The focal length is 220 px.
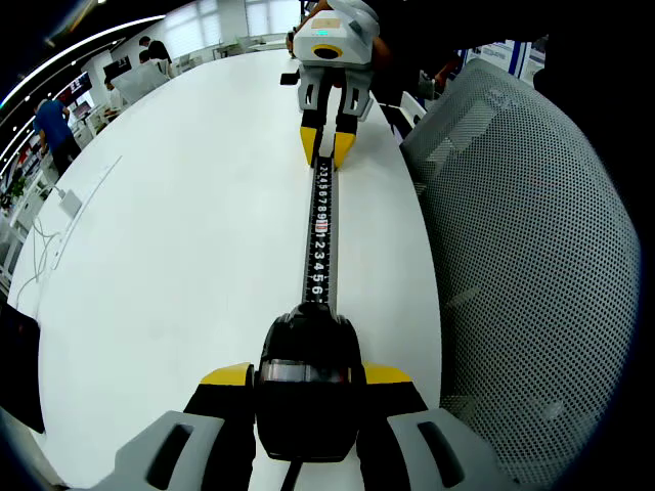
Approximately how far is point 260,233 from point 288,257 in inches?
1.49

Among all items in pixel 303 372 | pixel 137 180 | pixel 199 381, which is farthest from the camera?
pixel 137 180

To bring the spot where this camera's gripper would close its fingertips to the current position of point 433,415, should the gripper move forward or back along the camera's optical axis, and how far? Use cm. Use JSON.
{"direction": "back", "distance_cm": 6.5}

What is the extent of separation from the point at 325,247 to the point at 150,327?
0.184 meters

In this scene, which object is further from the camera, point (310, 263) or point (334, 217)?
point (334, 217)

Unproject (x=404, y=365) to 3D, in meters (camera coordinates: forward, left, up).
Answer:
(0.146, -0.069, -0.085)

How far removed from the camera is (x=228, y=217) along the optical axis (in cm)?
21.1

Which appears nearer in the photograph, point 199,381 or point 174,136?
point 199,381

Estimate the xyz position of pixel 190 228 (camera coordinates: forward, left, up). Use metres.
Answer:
(0.205, 0.134, 0.031)

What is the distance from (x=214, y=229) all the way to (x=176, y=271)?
0.189ft

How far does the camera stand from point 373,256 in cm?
19.2

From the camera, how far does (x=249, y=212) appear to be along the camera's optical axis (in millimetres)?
214

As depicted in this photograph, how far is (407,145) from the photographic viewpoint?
280 mm

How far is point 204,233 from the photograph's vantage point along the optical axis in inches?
7.94

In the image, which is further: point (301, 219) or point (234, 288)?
point (301, 219)

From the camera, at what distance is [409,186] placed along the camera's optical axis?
0.779 feet

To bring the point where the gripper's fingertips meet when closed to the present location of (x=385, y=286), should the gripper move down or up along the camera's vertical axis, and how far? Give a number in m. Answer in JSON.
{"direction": "up", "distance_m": 0.034}

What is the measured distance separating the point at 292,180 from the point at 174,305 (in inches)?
7.10

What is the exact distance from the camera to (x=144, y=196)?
233 mm

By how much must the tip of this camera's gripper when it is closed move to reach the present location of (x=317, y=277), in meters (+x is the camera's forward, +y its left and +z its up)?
(0.064, 0.002, 0.042)

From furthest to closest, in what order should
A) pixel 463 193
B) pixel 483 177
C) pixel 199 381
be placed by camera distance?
pixel 463 193, pixel 483 177, pixel 199 381

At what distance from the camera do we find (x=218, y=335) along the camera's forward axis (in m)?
0.156

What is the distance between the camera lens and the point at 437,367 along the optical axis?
143mm

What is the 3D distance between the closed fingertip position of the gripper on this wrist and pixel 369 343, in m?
0.056

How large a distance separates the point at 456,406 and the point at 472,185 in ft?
0.716

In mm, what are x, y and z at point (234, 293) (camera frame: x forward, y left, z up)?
(173, 68, -30)

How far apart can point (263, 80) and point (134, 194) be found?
0.493 m
